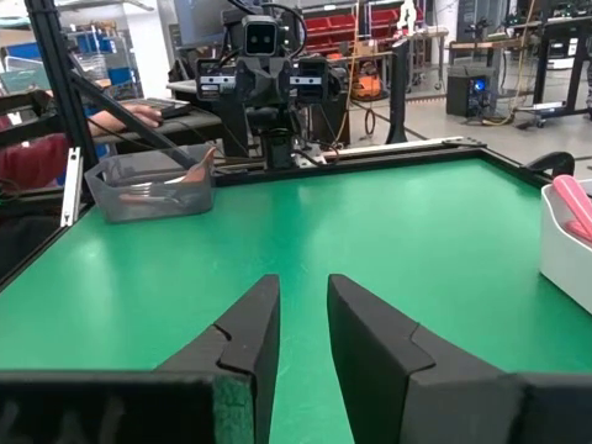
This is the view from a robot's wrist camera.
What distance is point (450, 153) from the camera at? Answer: That's 74.5 centimetres.
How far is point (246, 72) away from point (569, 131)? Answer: approx 415.9 centimetres
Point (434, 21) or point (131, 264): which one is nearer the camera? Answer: Point (131, 264) is the nearer one.
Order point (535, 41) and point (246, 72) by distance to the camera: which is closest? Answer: Looks like point (246, 72).
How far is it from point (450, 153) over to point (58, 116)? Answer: The distance is about 68.4 centimetres.
